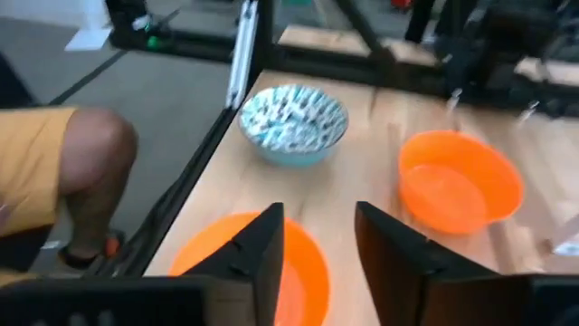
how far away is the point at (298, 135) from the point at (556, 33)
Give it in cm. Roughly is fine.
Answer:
34 cm
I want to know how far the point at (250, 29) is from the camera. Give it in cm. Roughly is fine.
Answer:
42 cm
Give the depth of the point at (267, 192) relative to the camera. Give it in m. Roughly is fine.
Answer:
0.33 m
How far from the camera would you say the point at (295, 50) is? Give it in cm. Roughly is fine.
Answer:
52 cm
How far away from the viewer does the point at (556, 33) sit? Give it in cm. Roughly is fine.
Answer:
35 cm
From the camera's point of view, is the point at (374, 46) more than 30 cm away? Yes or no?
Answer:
yes
